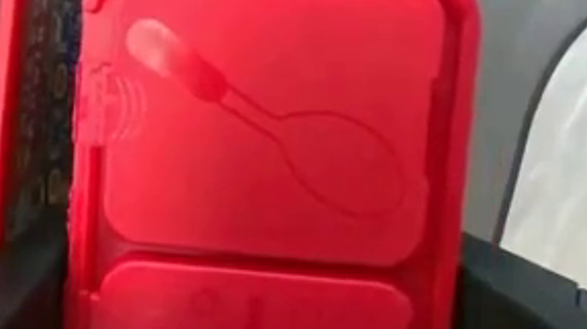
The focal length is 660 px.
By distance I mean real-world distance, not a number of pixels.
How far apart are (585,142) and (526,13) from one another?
1.51 inches

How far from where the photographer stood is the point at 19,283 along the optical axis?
0.073 m

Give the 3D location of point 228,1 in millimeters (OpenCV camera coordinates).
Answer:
(-8, -19, 74)

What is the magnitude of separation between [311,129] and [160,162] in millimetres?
18

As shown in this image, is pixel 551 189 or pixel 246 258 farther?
pixel 551 189

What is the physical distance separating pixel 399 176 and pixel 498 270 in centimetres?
1.8

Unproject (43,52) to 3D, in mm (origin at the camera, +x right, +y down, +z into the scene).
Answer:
(-38, -17, 96)

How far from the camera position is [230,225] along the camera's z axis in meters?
0.078

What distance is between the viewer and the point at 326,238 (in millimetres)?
80

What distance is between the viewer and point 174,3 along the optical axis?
7.4 centimetres

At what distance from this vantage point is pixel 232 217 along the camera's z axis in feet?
0.256

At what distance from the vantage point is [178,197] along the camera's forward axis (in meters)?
0.077

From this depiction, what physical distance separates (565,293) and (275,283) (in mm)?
32

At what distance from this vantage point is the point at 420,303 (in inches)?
3.31

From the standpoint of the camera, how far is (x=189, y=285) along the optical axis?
0.258ft

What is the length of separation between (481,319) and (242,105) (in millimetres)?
37

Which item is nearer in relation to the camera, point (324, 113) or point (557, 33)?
point (324, 113)

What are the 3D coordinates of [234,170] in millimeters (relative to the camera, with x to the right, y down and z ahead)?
(-7, 1, 77)

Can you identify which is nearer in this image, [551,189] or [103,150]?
[103,150]

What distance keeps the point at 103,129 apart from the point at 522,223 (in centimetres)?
14.5

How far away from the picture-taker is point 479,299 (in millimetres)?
83
